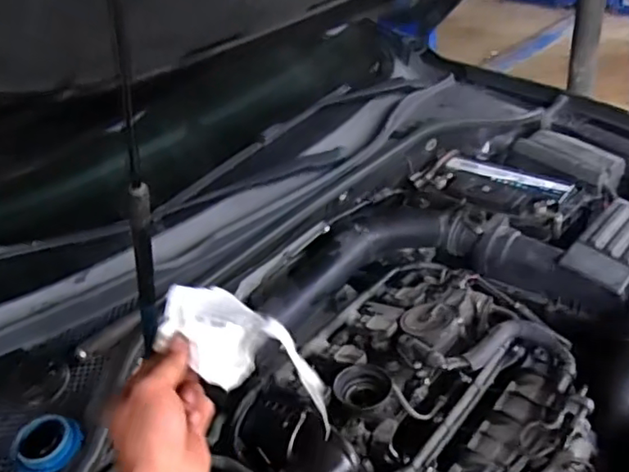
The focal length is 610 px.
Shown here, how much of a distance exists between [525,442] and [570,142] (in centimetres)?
73.8

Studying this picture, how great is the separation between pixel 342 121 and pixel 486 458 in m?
0.75

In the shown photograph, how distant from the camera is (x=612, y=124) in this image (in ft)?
4.61

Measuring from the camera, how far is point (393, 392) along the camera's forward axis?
2.946 ft

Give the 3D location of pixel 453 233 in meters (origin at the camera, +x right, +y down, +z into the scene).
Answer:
(0.258, -0.005, 1.135)

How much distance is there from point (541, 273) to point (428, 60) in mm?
738

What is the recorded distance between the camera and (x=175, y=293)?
531 mm

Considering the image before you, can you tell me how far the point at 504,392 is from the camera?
892mm

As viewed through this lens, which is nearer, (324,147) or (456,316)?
(456,316)

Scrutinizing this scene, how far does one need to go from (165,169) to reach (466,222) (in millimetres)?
549

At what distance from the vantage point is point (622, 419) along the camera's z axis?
0.85m

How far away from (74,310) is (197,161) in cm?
37.7

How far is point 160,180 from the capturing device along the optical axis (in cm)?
105.8

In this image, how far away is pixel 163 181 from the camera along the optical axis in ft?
3.50

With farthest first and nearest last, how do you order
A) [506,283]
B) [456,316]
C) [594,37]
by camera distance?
1. [594,37]
2. [506,283]
3. [456,316]

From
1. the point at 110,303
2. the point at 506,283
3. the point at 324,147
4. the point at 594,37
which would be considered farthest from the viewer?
the point at 594,37

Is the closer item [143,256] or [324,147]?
[143,256]

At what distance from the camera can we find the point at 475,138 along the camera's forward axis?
137.9 centimetres

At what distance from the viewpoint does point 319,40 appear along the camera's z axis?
4.659 ft

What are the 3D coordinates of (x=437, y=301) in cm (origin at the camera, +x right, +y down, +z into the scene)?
(20.7, 11.1, 102.6)

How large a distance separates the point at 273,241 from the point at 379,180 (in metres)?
0.35

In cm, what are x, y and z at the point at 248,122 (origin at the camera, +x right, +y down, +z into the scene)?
(-14.0, -24.1, 129.6)

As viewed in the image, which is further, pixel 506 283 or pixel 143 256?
pixel 506 283
